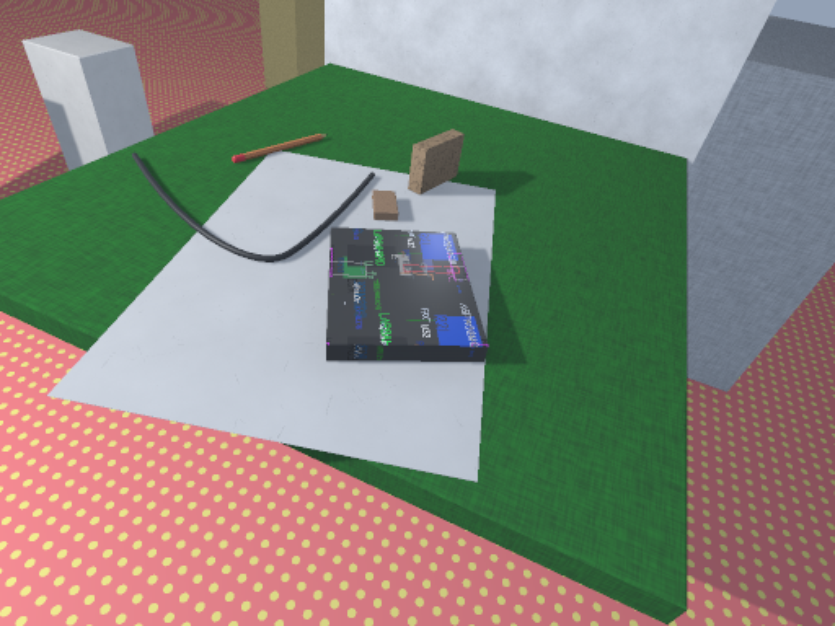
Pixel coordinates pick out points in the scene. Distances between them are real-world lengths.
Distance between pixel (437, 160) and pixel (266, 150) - 224mm
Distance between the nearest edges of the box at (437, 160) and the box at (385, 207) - 32mm
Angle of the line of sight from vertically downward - 49°
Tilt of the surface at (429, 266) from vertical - 90°
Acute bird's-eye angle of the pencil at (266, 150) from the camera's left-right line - 47°
